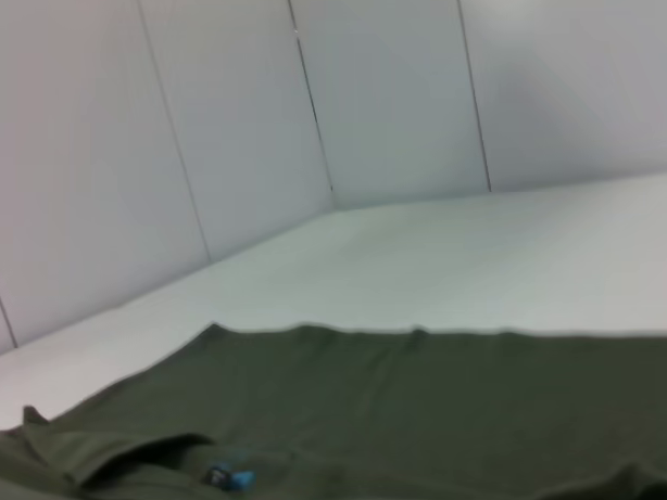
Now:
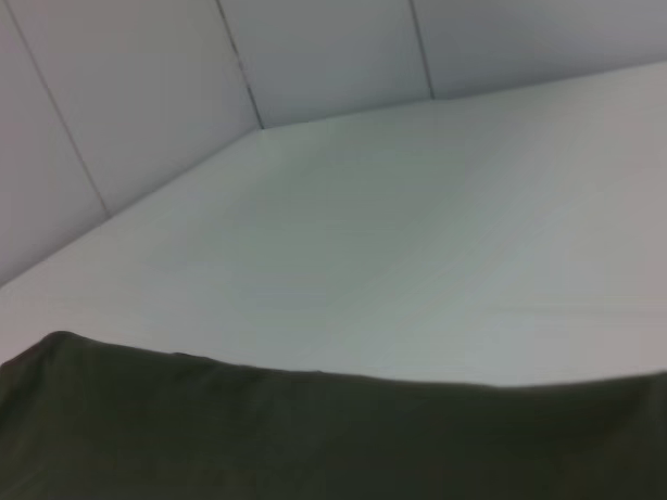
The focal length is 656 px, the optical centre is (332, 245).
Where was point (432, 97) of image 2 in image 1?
[490, 189]
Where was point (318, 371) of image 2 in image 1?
[417, 333]
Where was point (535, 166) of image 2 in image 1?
[579, 229]
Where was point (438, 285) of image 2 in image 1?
[505, 291]
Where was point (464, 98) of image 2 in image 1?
[516, 191]
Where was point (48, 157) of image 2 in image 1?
[174, 207]
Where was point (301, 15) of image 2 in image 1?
[383, 118]
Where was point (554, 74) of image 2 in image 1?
[593, 175]
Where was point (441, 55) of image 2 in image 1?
[499, 156]
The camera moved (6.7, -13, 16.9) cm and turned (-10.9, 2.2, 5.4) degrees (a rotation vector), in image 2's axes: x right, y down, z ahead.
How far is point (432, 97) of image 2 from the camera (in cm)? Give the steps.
Match in image 1: (490, 189)
Lens distortion: small
Without the rotation = (490, 189) rotated by (10.9, -2.2, -5.4) degrees = (457, 47)
Disparity in y = 47 − 97 = -50 px
Pixels from centre = 47 − 245 = -198 px
Depth = (focal length × move down − pixels from centre × move ahead) / disparity = (656 × (-13) − (-198) × 16.9) / (-50) = (-8528 − (-3346.2)) / (-50) = -5181.8 / (-50) = 103.6 cm
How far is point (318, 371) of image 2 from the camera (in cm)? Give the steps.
Match in image 1: (417, 333)
Lens distortion: small
Without the rotation = (417, 333) rotated by (10.9, -2.2, -5.4) degrees = (393, 201)
Disparity in y = 201 − 371 = -170 px
Pixels from centre = 201 − 245 = -44 px
Depth = (focal length × move down − pixels from centre × move ahead) / disparity = (656 × (-13) − (-44) × 16.9) / (-170) = (-8528 − (-743.6)) / (-170) = -7784.4 / (-170) = 45.8 cm
